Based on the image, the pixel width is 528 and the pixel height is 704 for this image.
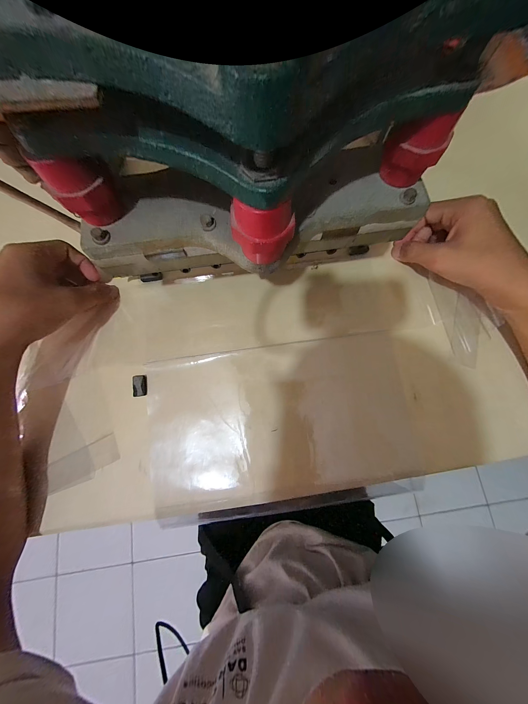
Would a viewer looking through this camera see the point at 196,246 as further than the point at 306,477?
No

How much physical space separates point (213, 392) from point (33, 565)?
55.07 inches

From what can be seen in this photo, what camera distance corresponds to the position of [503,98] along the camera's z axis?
27.6cm

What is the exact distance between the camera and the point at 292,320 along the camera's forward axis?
0.840 ft

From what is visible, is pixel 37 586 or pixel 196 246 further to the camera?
pixel 37 586

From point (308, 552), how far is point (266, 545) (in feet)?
0.240

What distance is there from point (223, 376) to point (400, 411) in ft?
0.645

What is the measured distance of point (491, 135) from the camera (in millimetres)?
291

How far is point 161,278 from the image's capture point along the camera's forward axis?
268mm

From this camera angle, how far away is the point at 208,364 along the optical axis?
0.824 ft

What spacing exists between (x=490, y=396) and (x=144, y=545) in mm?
1387

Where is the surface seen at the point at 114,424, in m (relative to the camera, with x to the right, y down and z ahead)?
(-0.158, 0.076, 0.235)

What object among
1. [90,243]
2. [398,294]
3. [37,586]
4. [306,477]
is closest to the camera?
[90,243]

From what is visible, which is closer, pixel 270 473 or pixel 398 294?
pixel 270 473

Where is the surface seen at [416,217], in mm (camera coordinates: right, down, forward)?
(117, -104, 171)

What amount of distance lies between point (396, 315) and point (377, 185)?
0.462 feet

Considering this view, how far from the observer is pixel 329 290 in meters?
0.264

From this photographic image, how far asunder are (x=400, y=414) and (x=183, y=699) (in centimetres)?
33.1

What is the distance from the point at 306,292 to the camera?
262 millimetres

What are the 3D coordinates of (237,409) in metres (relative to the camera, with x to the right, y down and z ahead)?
(-0.029, 0.063, 0.245)

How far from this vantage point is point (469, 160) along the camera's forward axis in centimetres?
31.2

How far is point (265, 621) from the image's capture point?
0.245m

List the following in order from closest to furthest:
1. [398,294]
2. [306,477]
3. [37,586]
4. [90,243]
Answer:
[90,243]
[306,477]
[398,294]
[37,586]
